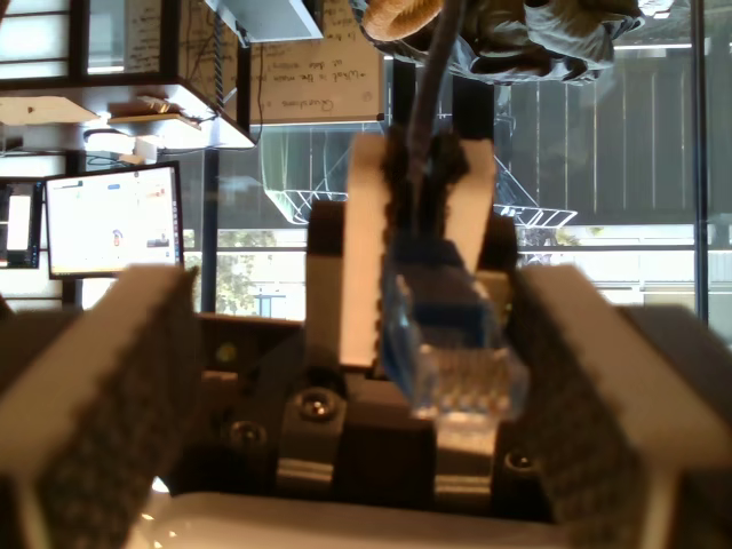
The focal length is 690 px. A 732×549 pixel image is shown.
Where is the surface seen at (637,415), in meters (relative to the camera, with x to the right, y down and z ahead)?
(0.029, 0.015, 0.075)

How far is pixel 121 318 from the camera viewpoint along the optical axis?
9.3cm

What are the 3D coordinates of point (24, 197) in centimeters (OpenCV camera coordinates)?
(-105.5, -25.5, 219.0)

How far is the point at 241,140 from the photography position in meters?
2.05

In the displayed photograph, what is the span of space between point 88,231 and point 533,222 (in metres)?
1.62

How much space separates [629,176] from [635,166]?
41mm

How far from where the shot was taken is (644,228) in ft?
8.54

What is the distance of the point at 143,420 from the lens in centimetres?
9.5

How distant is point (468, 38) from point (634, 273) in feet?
4.79

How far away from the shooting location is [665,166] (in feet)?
8.36

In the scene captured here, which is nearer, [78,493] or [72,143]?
[78,493]

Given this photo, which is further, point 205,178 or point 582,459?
point 205,178

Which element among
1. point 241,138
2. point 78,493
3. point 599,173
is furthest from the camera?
point 599,173

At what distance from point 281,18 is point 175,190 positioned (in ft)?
1.76

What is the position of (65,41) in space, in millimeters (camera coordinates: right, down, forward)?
(-945, -754, 2233)

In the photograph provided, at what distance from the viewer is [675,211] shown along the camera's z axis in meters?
2.56

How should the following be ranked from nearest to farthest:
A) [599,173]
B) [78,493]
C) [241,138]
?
[78,493] < [241,138] < [599,173]

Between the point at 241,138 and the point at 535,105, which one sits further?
the point at 535,105

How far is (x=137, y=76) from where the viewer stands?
5.310ft

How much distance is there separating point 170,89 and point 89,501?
1.68 metres

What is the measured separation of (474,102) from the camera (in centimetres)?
216.9

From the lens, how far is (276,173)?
260.2 centimetres

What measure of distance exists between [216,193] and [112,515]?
264.5 cm
